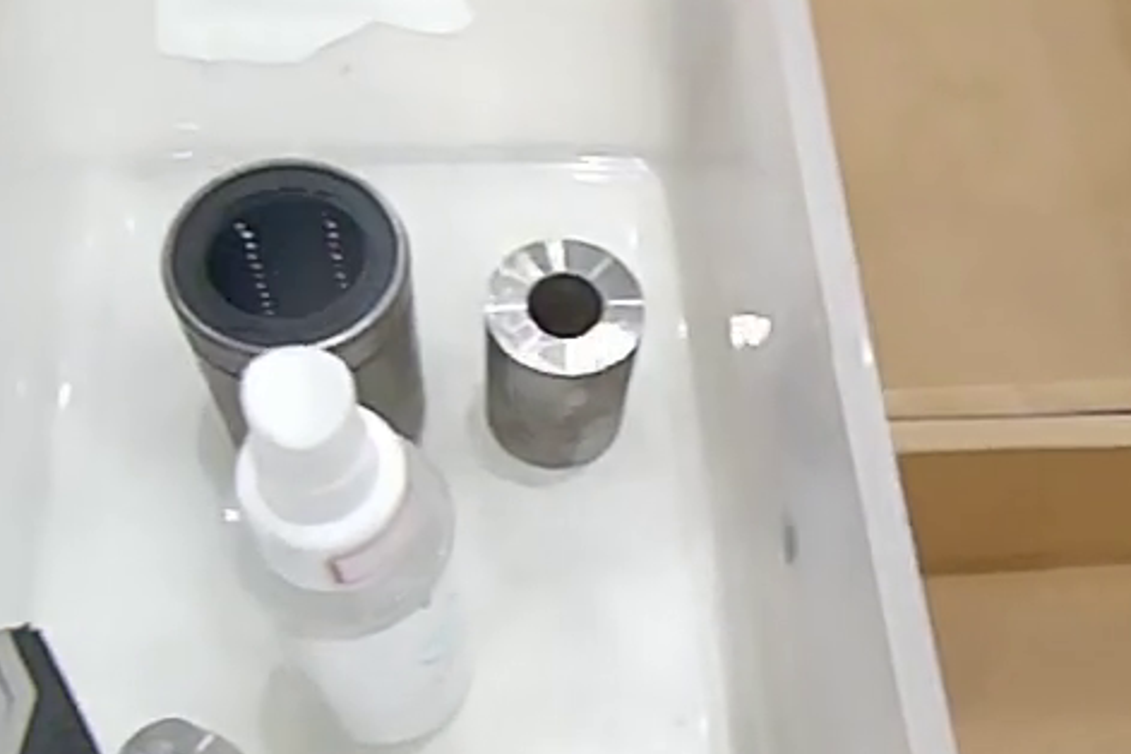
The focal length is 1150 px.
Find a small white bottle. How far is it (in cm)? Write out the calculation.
Pixel: (351, 519)
Endpoints: (261, 565), (452, 518)
Apparent span = √((452 − 261)² + (565 − 518)²) = 197 px
Real span ≈ 3.3 cm
Distance from the camera = focal length × real span ÷ apparent span = 1150 × 3.3 ÷ 197 = 19.3 cm
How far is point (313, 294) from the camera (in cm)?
28.4
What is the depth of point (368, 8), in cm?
29.2
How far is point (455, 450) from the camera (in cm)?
30.9
